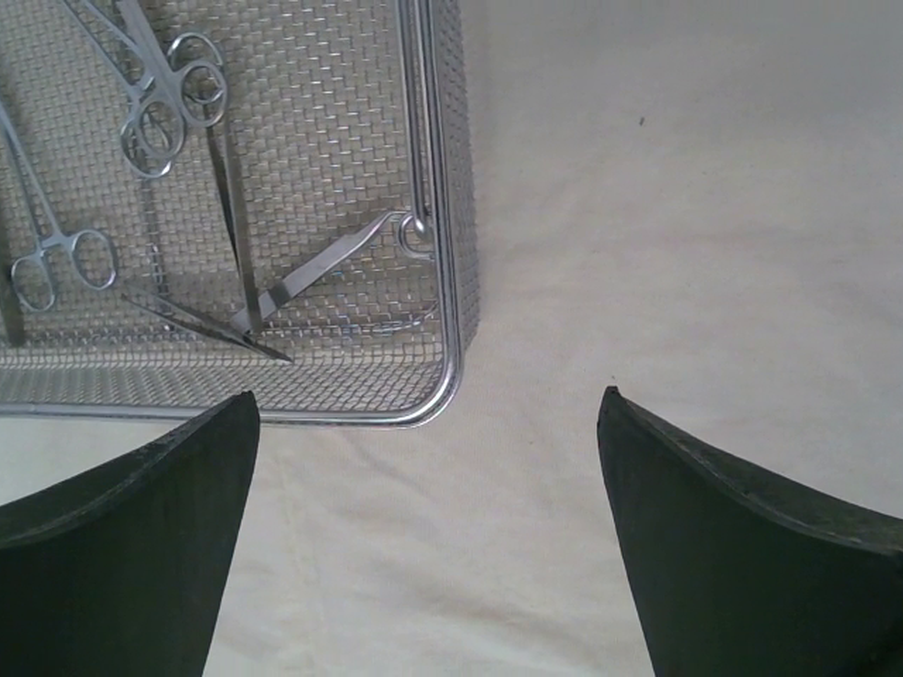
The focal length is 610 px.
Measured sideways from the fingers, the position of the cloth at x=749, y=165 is 5 inches right.
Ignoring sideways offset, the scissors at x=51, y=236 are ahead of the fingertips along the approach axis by 6 inches.
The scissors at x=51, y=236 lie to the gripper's left.
